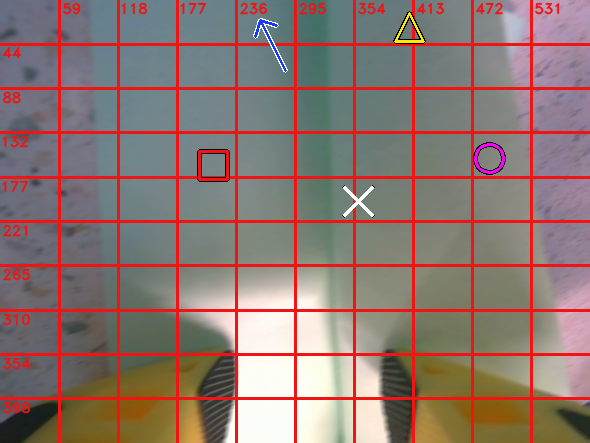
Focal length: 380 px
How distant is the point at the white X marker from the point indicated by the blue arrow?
About 45 mm apart.

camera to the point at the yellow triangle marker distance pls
Its depth is about 81 mm.

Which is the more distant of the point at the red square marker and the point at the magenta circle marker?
the point at the magenta circle marker

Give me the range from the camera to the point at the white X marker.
It's about 92 mm away.

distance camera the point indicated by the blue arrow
The camera is 64 mm from the point indicated by the blue arrow.

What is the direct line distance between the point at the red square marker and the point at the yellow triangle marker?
Somewhere around 51 mm.

